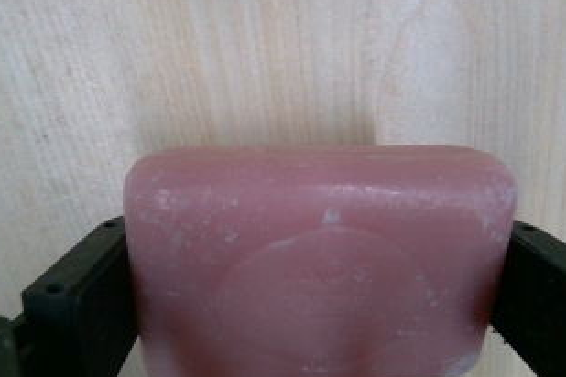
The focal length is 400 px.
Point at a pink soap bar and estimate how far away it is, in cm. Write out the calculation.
Position in the image: (317, 253)
Endpoints: (133, 271), (501, 264)
Size in pixels = sqrt((501 - 133)^2 + (271 - 264)^2) = 368 px
Actual size ≈ 7.0 cm
Depth = focal length * actual size / size in pixels = 400 * 7.0 / 368 = 7.6 cm
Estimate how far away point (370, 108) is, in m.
0.12
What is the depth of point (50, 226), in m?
0.12
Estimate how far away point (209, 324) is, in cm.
7.5
